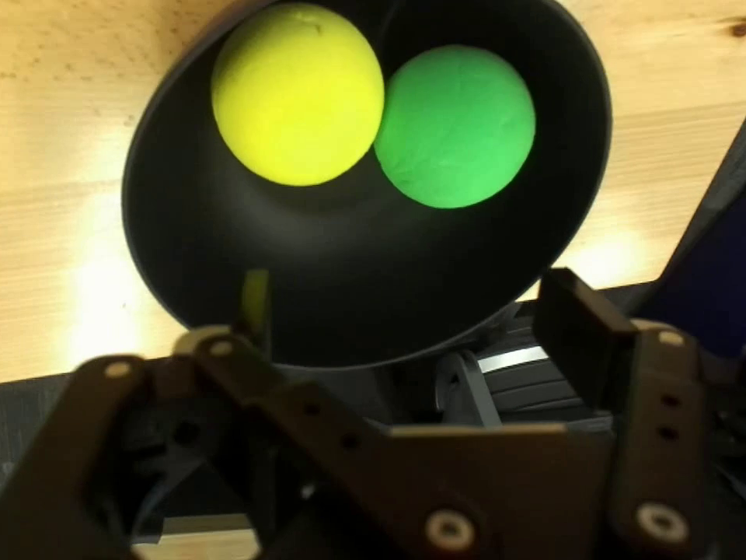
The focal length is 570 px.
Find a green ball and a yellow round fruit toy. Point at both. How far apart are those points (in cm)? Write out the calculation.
Green ball: at (458, 125), depth ≈ 19.6 cm
Yellow round fruit toy: at (296, 76), depth ≈ 17.8 cm
Offset across the image ≈ 5.6 cm
Depth offset = 19.6 − 17.8 = 1.8 cm
Total distance = √(offset across the image² + depth offset²) = √(5.6² + 1.8²) = 5.9 cm
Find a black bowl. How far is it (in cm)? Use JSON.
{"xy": [396, 273], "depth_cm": 27.7}
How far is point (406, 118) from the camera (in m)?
0.200
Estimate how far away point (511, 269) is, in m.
0.259
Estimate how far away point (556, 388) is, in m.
1.243
